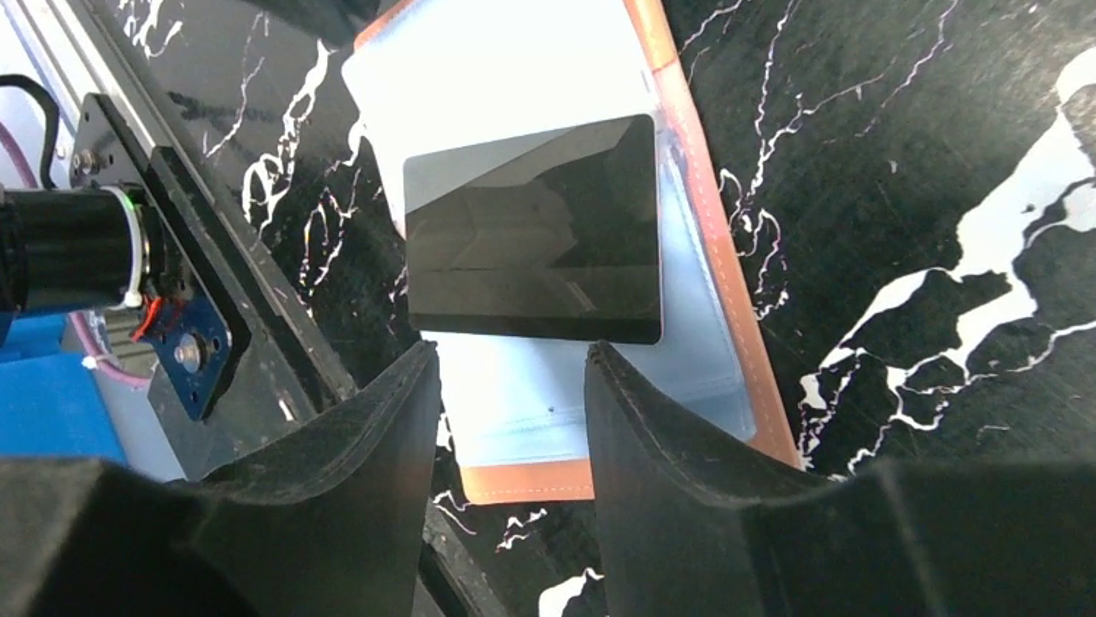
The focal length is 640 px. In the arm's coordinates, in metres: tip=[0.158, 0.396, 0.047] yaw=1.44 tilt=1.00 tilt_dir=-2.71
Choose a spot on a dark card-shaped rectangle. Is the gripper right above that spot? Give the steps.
Dark card-shaped rectangle: pixel (532, 208)
Going straight down, the gripper lands at: (567, 339)
Offset right in the picture ~ -0.012 m
Offset up in the picture ~ 0.035 m
Picture right, in the arm's axes = (cos(yaw), sin(yaw)) = (cos(1.44), sin(1.44)) = (0.130, 0.991)
Picture up, in the arm's axes = (-sin(yaw), cos(yaw)) = (-0.991, 0.130)
Move = offset right * picture right + offset up * picture up = -0.012 * (0.130, 0.991) + 0.035 * (-0.991, 0.130) = (-0.036, -0.007) m
New position = tip + move = (0.158, 0.396) + (-0.036, -0.007) = (0.122, 0.389) m
Length of the move = sqrt((-0.036)**2 + (-0.007)**2) = 0.037 m
Lined up (within 0.02 m)? 0.037 >= 0.02, so no
